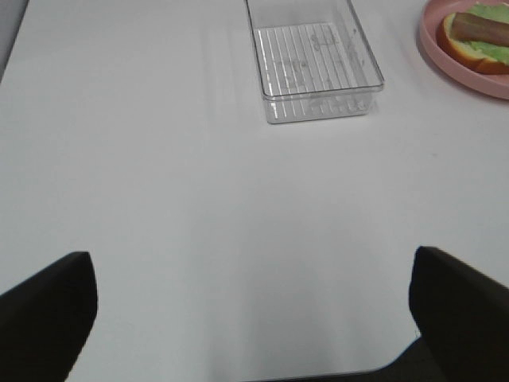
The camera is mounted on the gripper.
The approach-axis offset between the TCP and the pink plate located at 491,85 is 0.353m.
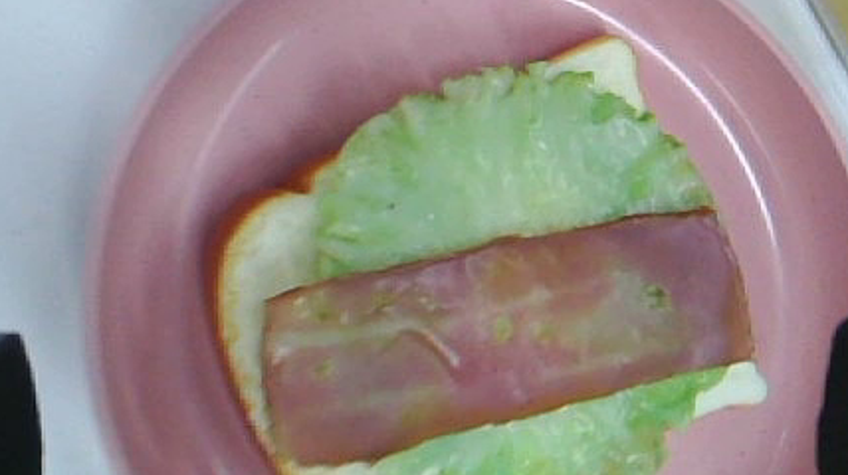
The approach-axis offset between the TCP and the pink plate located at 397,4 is 0.164m.
